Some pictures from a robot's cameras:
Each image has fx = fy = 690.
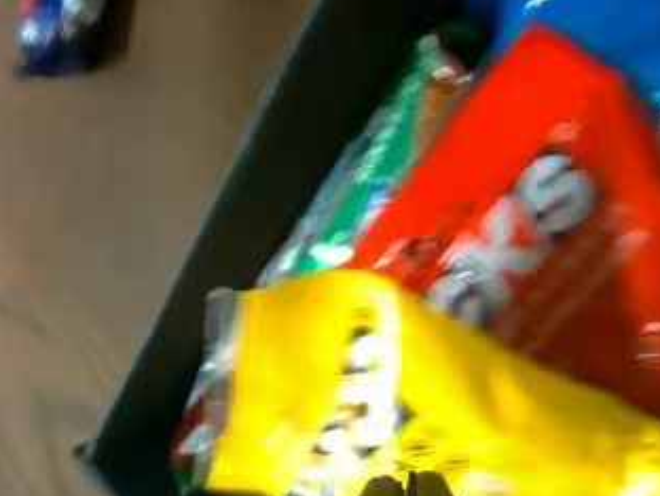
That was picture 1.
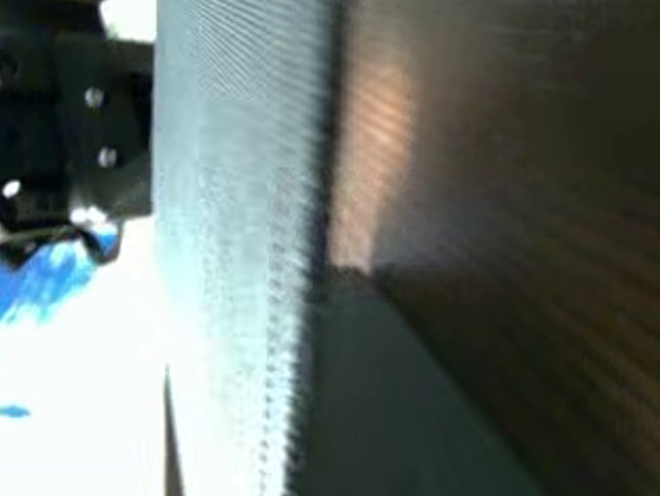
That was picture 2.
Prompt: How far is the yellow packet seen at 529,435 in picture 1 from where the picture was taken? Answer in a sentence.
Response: I'd say 0.117 m.

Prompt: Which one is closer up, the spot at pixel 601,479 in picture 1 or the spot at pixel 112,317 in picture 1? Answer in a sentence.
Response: That's the spot at pixel 601,479 in picture 1.

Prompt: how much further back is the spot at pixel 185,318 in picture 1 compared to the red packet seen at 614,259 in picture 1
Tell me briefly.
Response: 0.043 m farther.

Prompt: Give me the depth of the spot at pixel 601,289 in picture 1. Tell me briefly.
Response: Somewhere near 0.133 m.

